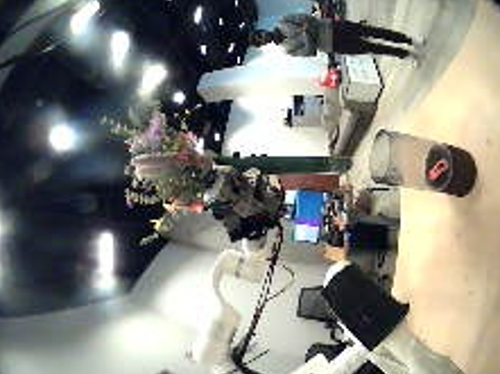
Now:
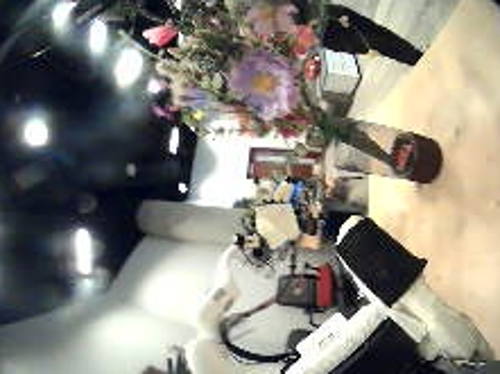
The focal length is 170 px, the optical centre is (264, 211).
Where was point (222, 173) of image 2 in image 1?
hidden
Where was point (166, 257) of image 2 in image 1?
[188, 263]
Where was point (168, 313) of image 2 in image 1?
[187, 320]
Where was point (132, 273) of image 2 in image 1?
[153, 277]
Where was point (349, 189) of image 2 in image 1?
[374, 201]
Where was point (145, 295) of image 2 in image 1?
[165, 300]
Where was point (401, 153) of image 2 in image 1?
[436, 165]
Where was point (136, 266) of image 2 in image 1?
[158, 271]
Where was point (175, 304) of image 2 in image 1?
[194, 311]
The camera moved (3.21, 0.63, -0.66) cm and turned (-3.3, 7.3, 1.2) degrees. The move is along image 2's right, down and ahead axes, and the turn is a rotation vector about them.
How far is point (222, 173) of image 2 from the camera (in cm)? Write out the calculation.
Match in image 1: hidden, so can't triangulate
Depth by eye ≈ 431.8 cm
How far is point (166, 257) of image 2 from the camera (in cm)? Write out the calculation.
Match in image 1: (188, 263)
Lens distortion: too large to triangulate
Depth by eye ≈ 251.1 cm
